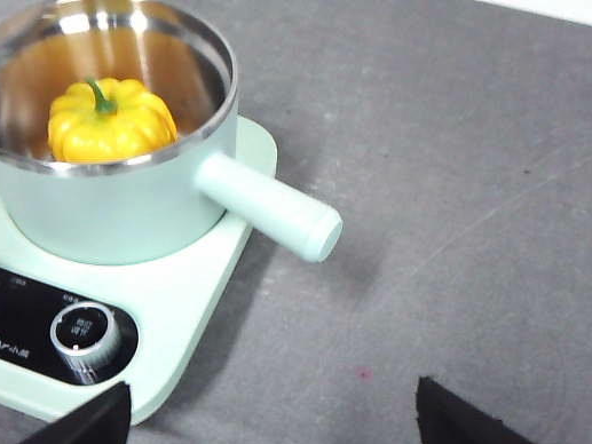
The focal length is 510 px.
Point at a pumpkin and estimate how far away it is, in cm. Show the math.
Position in the image: (112, 118)
Edge pixels: (47, 129), (169, 111)
Size in pixels = √((169 - 47)² + (129 - 111)²) = 123 px
Actual size ≈ 7.6 cm
Distance = focal length · actual size / size in pixels = 510 · 7.6 / 123 = 31.5 cm
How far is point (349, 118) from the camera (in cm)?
50.2
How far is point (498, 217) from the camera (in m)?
0.441
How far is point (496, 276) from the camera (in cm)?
40.6
